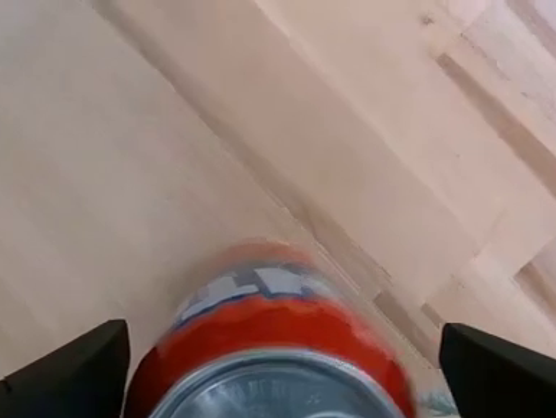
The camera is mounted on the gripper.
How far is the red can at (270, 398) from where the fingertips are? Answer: 3 centimetres in a straight line.
